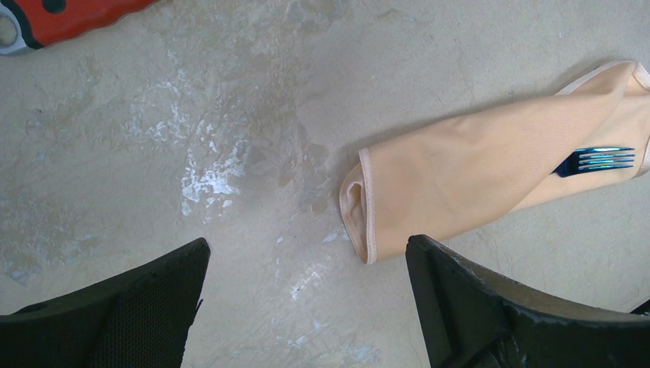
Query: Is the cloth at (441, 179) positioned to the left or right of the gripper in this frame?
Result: right
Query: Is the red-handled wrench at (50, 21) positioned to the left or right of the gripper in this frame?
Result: left
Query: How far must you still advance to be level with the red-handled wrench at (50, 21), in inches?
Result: 5.5 inches
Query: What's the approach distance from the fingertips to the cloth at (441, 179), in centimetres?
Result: 10.0 centimetres
